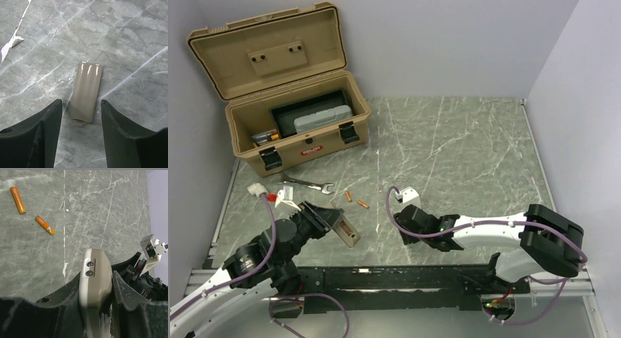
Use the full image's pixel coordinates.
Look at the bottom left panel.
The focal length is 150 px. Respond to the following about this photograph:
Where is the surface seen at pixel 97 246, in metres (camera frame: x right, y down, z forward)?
(0.038, -0.022, 0.422)

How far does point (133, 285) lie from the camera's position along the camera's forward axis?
0.301m

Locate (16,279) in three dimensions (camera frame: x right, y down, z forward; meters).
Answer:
(-0.106, 0.041, 0.260)

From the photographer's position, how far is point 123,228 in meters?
0.551

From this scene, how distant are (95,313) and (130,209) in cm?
59.8

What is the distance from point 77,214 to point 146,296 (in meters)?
0.250

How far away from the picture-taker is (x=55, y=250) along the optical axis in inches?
12.57

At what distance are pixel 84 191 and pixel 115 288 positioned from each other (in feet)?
1.189

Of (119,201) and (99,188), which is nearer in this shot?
(99,188)

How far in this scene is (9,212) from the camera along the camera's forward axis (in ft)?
0.865

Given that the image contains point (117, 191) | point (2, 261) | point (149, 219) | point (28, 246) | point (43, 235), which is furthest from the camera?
point (149, 219)

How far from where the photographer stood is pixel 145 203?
77.0 centimetres

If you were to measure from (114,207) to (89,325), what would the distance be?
475 millimetres

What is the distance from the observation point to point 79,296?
9.4 centimetres

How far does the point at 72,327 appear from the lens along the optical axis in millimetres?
76

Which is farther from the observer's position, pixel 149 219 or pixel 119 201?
pixel 149 219

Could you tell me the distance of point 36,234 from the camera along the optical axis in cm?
29.4
